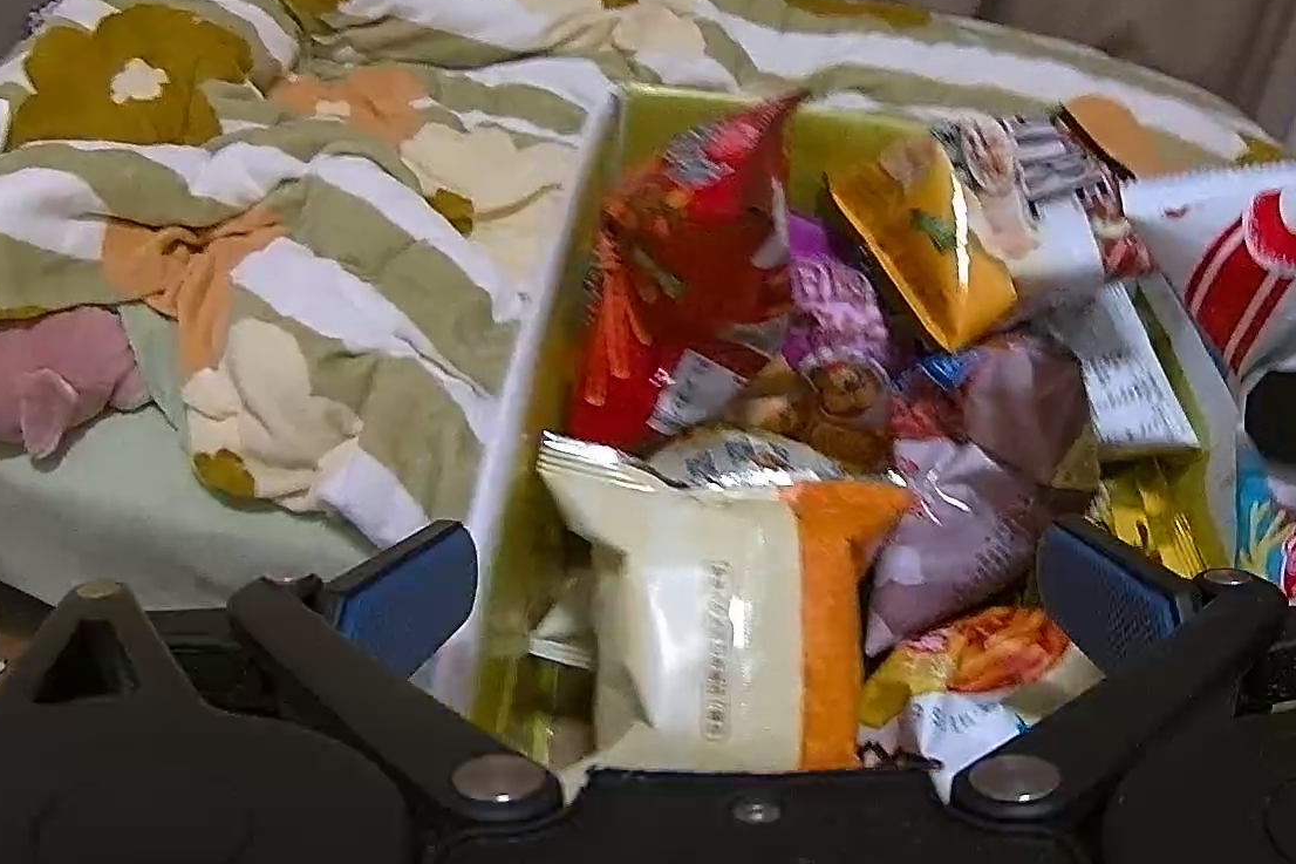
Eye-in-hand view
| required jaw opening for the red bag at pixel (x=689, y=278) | 5.9 centimetres. |
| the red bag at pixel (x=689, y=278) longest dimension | 9.7 centimetres. |
